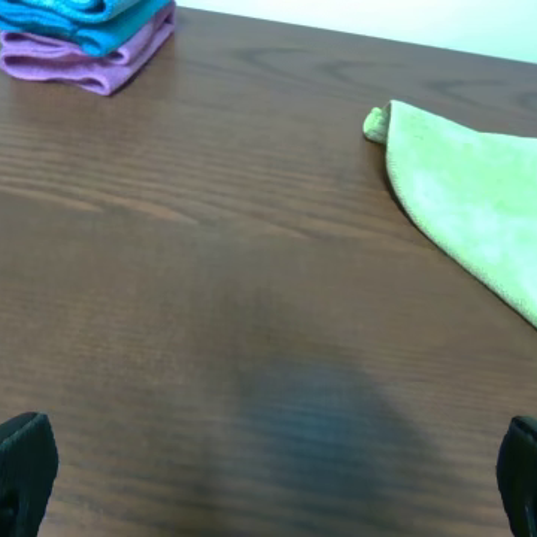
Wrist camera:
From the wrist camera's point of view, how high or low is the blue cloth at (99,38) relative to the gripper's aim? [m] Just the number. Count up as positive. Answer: 0.070
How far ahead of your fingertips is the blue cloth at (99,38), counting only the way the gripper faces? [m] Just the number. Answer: 0.344
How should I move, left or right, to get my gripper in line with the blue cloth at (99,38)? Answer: left
